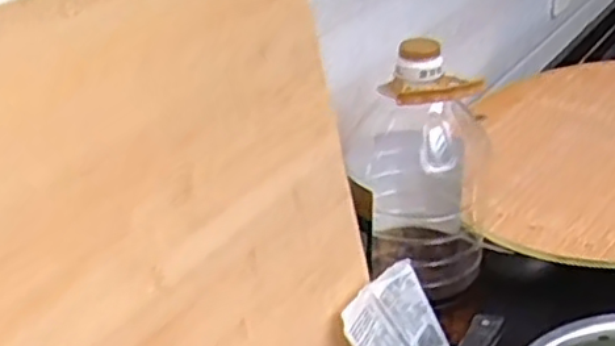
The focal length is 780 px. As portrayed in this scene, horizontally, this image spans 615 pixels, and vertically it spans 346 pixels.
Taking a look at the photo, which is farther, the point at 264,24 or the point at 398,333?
the point at 398,333

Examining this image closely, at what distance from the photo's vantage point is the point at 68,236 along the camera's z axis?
20.78 inches

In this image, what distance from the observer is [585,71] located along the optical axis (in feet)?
4.050

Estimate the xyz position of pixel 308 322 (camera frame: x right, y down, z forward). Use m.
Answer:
(0.000, 0.147, 0.763)

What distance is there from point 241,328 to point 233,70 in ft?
0.733

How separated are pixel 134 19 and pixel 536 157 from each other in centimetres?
69.4

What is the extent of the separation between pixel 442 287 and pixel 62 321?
482 mm

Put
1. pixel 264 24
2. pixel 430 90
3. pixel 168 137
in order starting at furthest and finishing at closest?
1. pixel 430 90
2. pixel 264 24
3. pixel 168 137

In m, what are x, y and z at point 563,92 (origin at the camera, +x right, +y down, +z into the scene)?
(0.379, -0.118, 1.201)

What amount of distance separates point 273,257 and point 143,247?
0.156 m

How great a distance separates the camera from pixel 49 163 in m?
0.517

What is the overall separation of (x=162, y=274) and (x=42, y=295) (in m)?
0.112

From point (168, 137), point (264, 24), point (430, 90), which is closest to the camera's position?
point (168, 137)

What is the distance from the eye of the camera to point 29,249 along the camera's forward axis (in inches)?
19.69

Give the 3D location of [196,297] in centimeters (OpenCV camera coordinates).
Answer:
(-9.1, 10.2, 62.9)

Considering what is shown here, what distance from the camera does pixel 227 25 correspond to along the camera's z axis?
66.2cm

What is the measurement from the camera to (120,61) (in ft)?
1.853

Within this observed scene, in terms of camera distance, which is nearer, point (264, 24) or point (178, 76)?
point (178, 76)

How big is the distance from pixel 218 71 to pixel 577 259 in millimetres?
513

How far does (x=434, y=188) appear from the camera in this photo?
0.940 meters

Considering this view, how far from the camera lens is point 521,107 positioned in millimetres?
1175

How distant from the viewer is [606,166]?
1.080m
